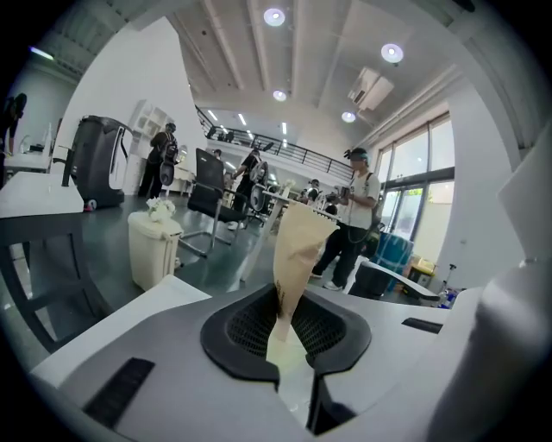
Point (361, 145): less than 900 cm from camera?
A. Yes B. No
A

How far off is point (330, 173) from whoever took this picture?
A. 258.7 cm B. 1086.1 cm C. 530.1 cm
C

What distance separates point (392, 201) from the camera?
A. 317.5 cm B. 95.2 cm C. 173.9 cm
A

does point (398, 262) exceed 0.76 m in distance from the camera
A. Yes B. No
A

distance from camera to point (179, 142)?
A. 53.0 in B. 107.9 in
B

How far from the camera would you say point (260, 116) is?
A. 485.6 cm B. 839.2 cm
A

